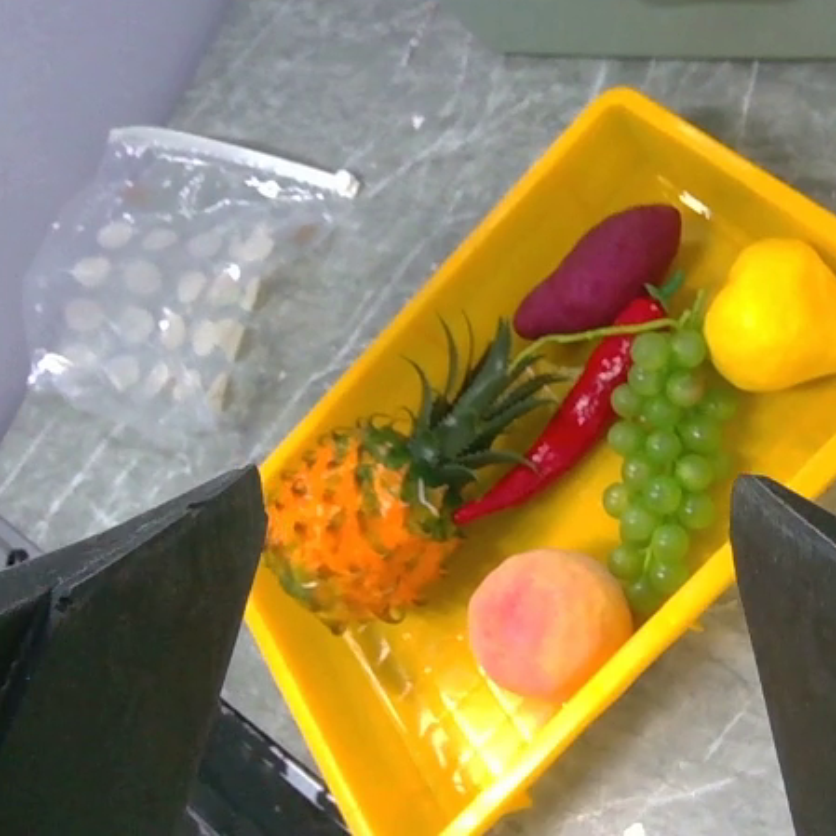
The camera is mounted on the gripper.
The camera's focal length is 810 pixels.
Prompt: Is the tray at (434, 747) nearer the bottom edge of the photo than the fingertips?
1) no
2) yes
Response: 2) yes

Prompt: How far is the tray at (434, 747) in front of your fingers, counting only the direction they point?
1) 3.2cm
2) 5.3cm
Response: 2) 5.3cm

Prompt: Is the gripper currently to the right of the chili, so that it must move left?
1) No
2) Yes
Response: 1) No

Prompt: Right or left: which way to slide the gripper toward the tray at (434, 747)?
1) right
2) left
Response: 2) left

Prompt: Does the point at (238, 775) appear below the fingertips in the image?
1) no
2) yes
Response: 2) yes

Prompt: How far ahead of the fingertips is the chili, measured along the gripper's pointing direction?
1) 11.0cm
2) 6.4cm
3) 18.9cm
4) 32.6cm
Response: 3) 18.9cm

